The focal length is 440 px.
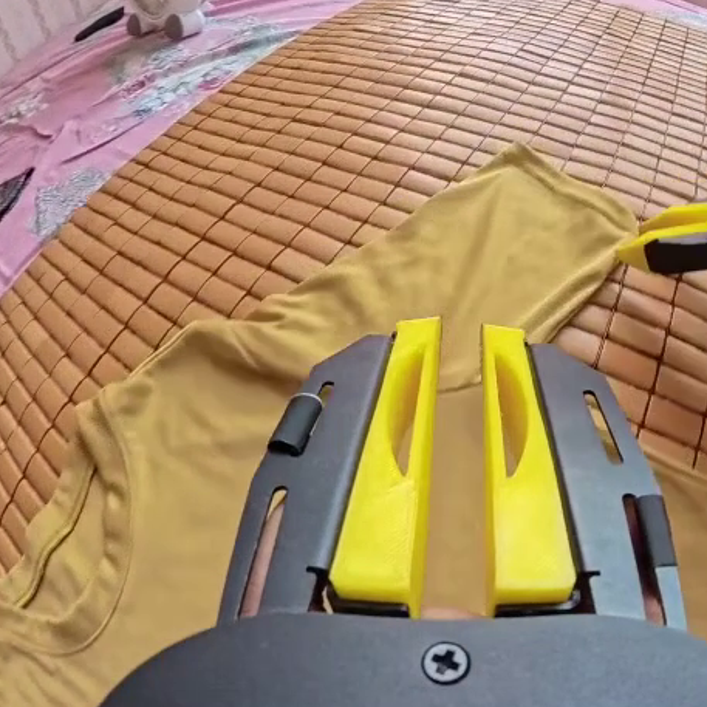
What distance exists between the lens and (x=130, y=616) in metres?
0.235

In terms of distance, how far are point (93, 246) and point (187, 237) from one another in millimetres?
123

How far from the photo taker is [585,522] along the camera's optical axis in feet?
0.209

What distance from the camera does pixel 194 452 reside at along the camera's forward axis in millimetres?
277

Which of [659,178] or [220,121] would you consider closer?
[659,178]

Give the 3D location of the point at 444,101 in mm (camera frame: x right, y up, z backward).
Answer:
(84, 263, -400)

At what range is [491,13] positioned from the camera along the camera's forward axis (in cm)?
50.3

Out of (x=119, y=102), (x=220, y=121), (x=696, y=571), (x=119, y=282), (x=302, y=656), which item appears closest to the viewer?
(x=302, y=656)

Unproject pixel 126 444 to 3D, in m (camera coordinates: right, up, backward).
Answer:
(-0.161, -0.064, -0.289)

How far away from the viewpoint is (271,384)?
286 mm

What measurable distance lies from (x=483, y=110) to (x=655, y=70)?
10.37 inches

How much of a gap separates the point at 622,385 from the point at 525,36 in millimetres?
499

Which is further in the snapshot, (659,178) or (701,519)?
(659,178)

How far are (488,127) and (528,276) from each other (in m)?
0.185

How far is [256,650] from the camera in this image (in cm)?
5.2

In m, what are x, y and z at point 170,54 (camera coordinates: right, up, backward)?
(-0.348, 0.497, -0.631)

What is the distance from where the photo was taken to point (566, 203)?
12.02 inches

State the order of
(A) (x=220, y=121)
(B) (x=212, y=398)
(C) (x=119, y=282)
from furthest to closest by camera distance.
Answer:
(A) (x=220, y=121)
(C) (x=119, y=282)
(B) (x=212, y=398)

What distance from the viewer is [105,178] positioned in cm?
46.6

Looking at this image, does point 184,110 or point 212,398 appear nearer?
point 212,398

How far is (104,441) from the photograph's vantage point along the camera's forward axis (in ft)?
0.947

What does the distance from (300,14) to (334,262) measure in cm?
58.0

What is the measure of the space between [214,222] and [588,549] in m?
0.385
